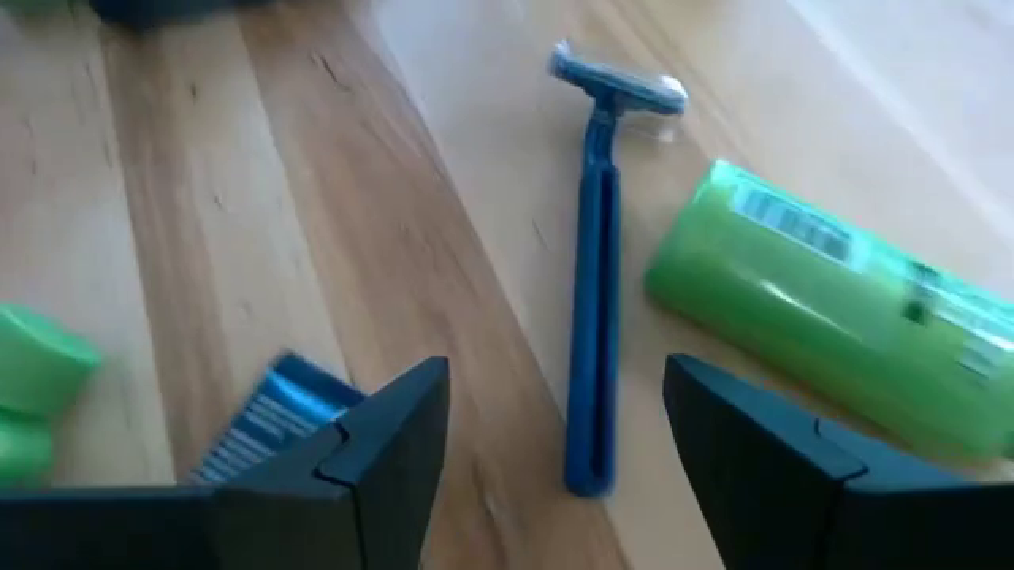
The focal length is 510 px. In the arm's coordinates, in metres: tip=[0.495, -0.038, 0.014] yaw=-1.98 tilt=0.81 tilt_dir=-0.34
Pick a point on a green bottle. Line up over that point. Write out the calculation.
Green bottle: at (857, 317)
Where the gripper would land: (565, 386)
Gap right in the image ≈ 0.060 m
Gap up in the image ≈ 0.009 m
Image right, in the arm's axes = (cos(yaw), sin(yaw)) = (cos(-1.98), sin(-1.98)) = (-0.398, -0.917)
Image up, in the arm's axes = (-sin(yaw), cos(yaw)) = (0.917, -0.398)
Move = gap right * image right + gap up * image up = 0.060 * (-0.398, -0.917) + 0.009 * (0.917, -0.398) = (-0.016, -0.059) m
Target = tip + move = (0.495, -0.038) + (-0.016, -0.059) = (0.479, -0.097) m
Distance to move = sqrt((-0.016)^2 + (-0.059)^2) = 0.061 m
Lined up before the move (within 0.02 m)? 0.061 >= 0.02, so no
